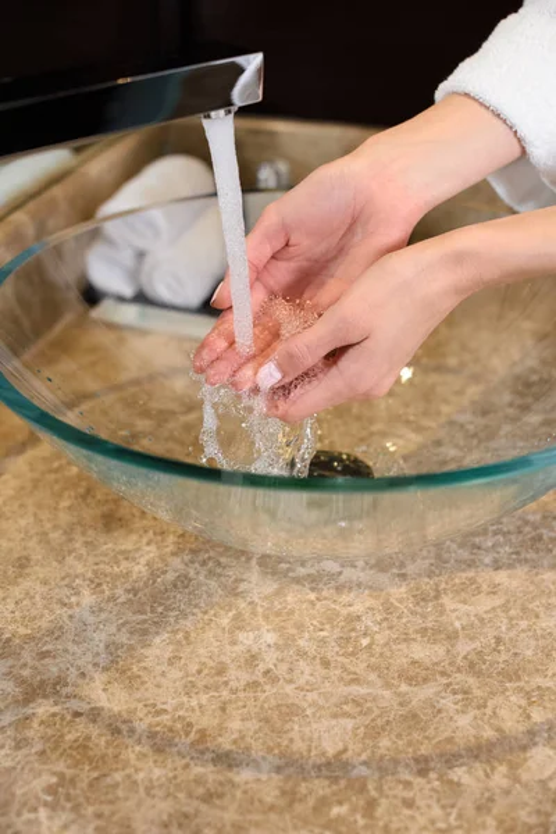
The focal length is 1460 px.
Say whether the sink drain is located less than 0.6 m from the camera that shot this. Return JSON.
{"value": false}
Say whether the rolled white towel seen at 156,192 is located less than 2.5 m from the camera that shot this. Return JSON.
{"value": true}
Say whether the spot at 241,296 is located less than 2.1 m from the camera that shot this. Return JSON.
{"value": true}
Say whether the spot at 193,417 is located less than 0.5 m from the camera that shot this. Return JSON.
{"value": false}
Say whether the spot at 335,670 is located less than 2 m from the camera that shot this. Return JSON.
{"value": true}
